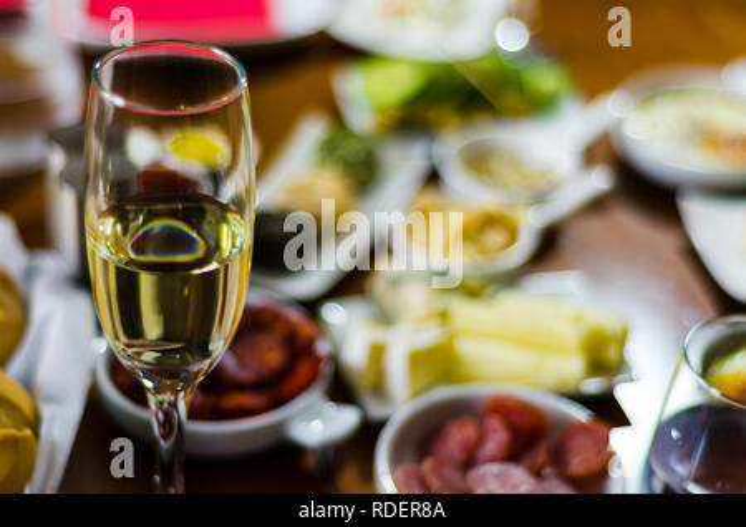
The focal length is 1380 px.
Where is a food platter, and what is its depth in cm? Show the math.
Position in the image: (537, 285)
Opposite edges: (332, 342), (634, 352)
Size in pixels = √((634 - 332)² + (352 - 342)²) = 302 px
True size ≈ 18.7 cm
Distance from the camera = focal length × true size / size in pixels = 1380 × 18.7 / 302 = 85.5 cm
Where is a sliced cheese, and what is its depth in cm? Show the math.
Position in the image: (544, 327)
Opposite edges: (450, 307), (624, 343)
Size in pixels = √((624 - 450)² + (343 - 307)²) = 178 px
True size ≈ 10.4 cm
Distance from the camera = focal length × true size / size in pixels = 1380 × 10.4 / 178 = 80.6 cm
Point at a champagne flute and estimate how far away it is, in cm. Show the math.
Position in the image: (168, 217)
Opposite edges: (168, 42), (171, 489)
Size in pixels = √((171 - 168)² + (489 - 42)²) = 447 px
True size ≈ 19.8 cm
Distance from the camera = focal length × true size / size in pixels = 1380 × 19.8 / 447 = 61.1 cm
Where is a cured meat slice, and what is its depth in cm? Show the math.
Position in the image: (501, 479)
Opposite edges: (466, 476), (537, 481)
Size in pixels = √((537 - 466)² + (481 - 476)²) = 71 px
True size ≈ 3.6 cm
Distance from the camera = focal length × true size / size in pixels = 1380 × 3.6 / 71 = 70.0 cm
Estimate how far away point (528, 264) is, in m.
0.937
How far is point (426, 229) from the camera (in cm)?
96.3
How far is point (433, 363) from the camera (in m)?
0.788
